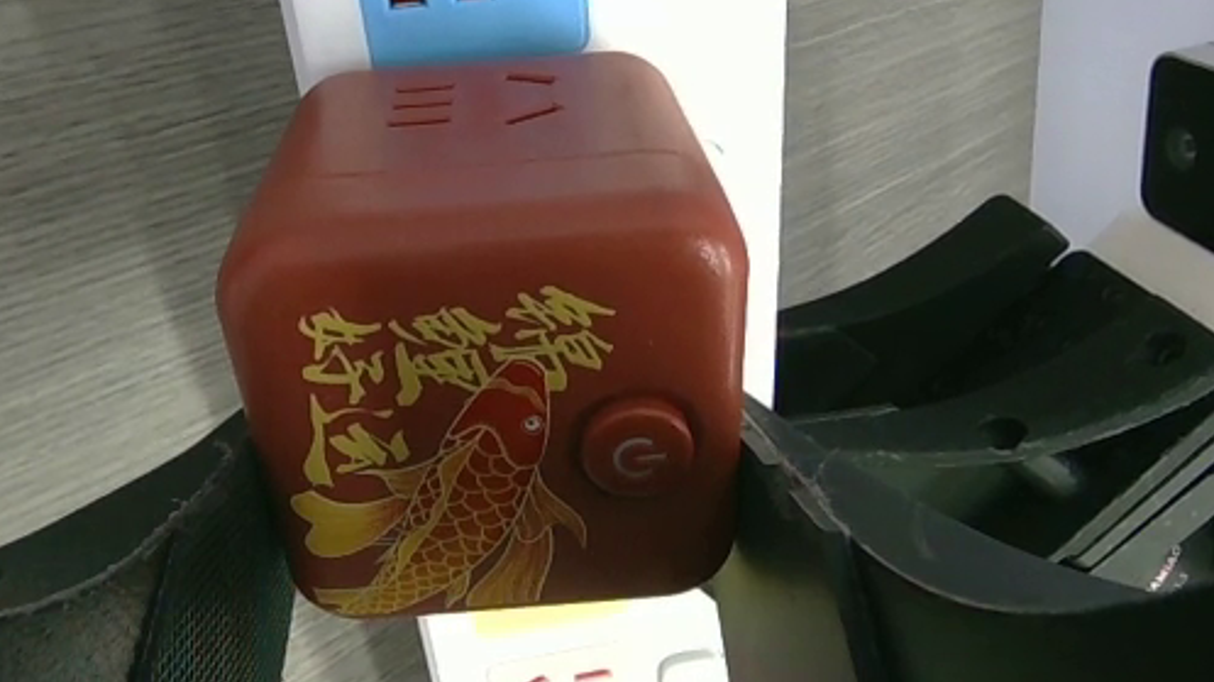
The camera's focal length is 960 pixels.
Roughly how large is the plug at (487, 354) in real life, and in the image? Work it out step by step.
Physical size ≈ 7.2 cm
Opposite edges: (466, 65), (506, 606)
Size in pixels = √((506 - 466)² + (606 - 65)²) = 542 px
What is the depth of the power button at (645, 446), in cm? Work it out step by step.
Physical size ≈ 1.3 cm
Opposite edges: (582, 446), (694, 446)
Size in pixels = 694 - 582 = 112 px
Distance = focal length × physical size / size in pixels = 960 × 1.3 / 112 = 11.1 cm
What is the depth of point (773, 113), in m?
0.157
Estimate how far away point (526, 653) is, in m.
0.201
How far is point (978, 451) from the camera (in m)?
0.176
